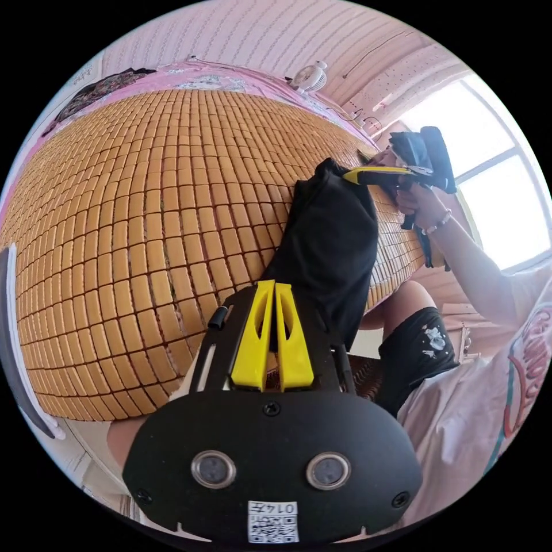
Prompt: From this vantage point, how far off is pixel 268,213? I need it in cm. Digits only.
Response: 21.0

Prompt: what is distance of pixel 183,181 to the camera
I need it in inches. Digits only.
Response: 6.4

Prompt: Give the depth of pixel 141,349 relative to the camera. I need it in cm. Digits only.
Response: 11.0

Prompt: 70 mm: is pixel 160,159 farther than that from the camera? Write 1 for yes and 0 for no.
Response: 1

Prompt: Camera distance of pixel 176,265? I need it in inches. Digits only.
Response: 5.7

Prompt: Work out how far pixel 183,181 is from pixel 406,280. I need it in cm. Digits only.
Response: 56.3

